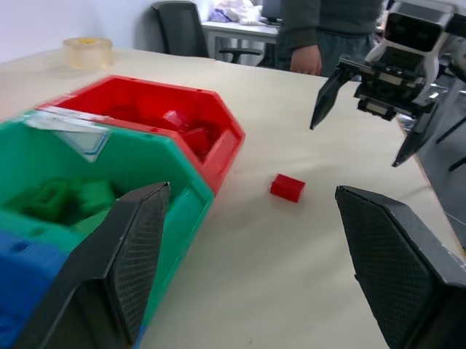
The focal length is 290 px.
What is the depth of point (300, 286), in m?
0.215
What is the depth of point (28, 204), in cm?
23.7
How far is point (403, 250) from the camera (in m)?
0.065
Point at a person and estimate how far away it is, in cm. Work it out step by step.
Location: (331, 30)
Edges: (277, 38), (372, 38)
Apparent size = 372 - 277 = 95 px
True size ~ 30.8 cm
Depth = focal length * true size / apparent size = 290 * 30.8 / 95 = 94.0 cm
